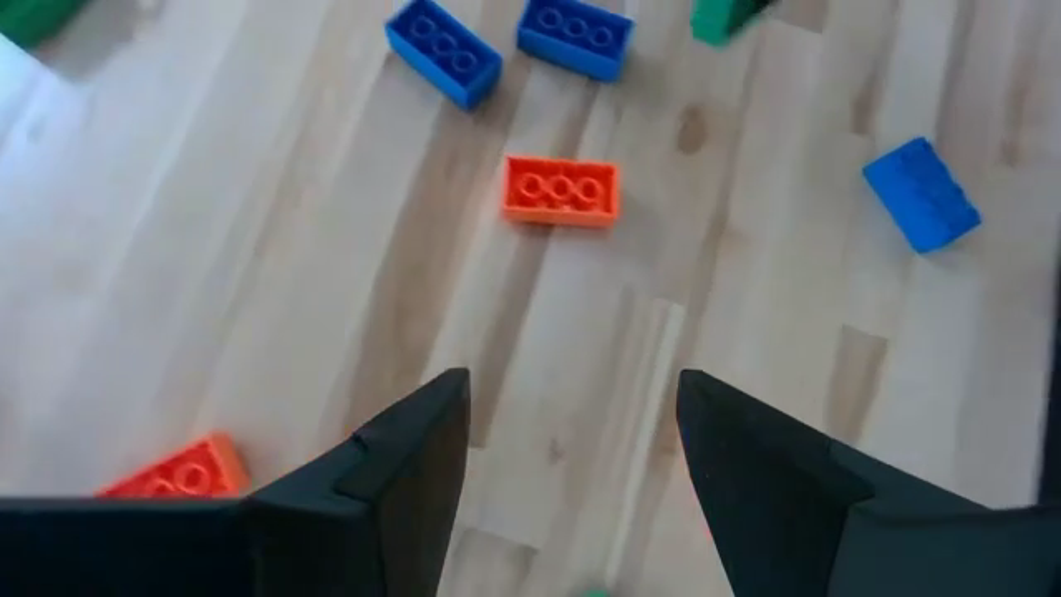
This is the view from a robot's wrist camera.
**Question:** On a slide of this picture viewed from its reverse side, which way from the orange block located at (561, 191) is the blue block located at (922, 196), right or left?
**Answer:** Left.

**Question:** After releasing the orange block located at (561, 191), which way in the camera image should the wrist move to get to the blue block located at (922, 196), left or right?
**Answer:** Right.

